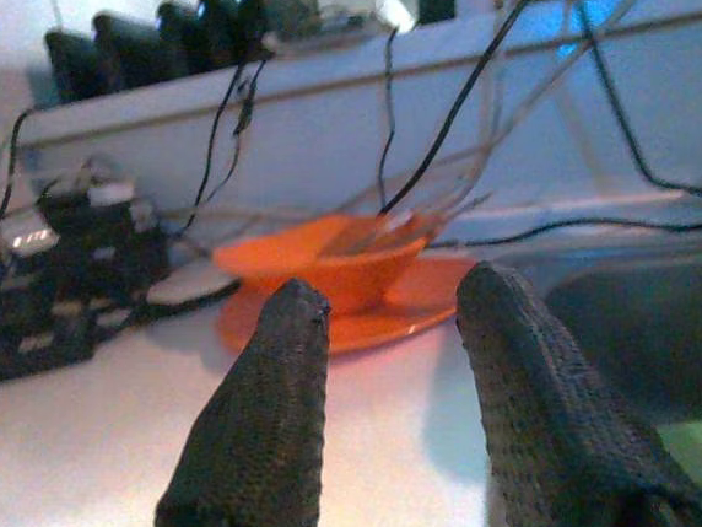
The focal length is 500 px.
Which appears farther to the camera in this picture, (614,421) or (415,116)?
(415,116)

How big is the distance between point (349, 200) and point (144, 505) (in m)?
0.40

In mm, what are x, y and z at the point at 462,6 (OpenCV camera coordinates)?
(120, -277, 536)

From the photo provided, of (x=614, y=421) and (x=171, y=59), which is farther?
(x=171, y=59)

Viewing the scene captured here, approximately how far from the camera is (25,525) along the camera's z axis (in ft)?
0.76

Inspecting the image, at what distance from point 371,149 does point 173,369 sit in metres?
0.31

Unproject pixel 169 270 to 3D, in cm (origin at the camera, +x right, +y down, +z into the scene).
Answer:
(-23.2, 1.0, 64.3)

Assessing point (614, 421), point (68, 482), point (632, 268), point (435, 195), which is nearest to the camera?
point (614, 421)

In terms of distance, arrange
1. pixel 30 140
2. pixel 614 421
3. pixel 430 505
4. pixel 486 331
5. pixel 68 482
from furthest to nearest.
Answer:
pixel 30 140 > pixel 68 482 > pixel 430 505 > pixel 486 331 > pixel 614 421

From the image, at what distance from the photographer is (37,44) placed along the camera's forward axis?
737 mm

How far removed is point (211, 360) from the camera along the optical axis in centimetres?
37.2

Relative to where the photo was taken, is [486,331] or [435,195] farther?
[435,195]

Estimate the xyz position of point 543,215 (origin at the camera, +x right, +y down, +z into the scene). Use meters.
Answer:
(0.205, -0.050, 0.527)

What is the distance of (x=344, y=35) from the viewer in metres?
0.50

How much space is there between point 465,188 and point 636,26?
0.21m

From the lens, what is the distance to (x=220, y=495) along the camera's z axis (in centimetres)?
5.6

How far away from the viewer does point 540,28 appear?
0.46 m

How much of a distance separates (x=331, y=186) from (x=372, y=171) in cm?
5.3

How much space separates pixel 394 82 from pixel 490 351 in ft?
1.59

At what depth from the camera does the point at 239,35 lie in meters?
0.62

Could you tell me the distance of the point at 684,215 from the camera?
0.48 meters

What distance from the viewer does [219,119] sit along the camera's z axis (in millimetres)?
594

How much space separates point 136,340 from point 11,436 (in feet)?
0.44
